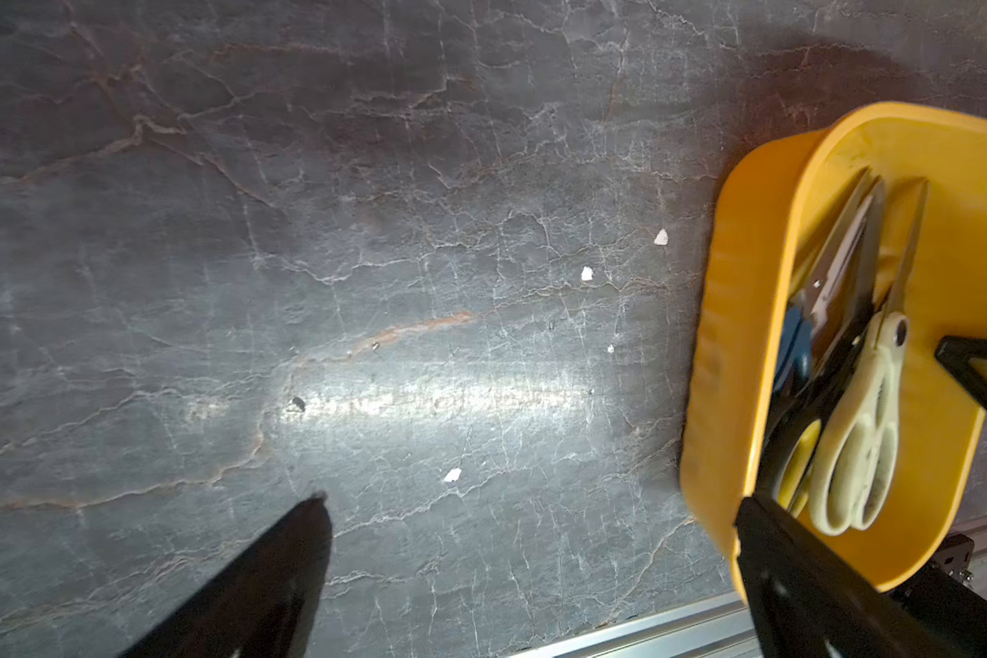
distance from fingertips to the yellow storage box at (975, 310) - 303 mm
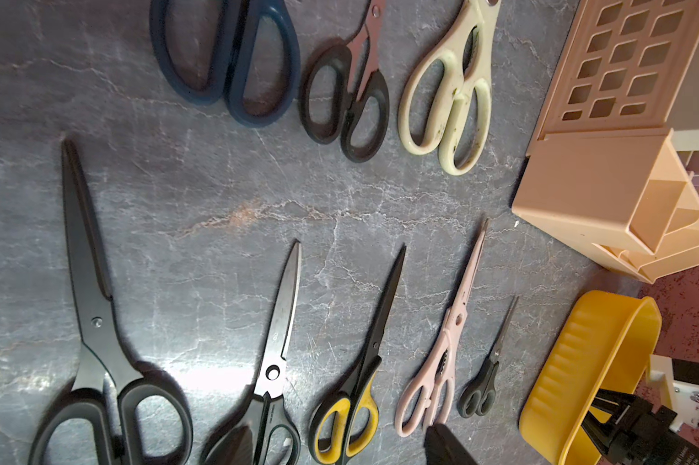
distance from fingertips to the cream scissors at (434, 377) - 235 mm
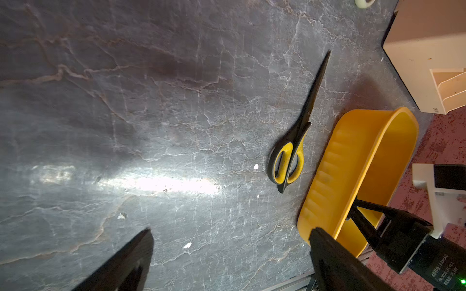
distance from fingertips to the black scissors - 141 mm
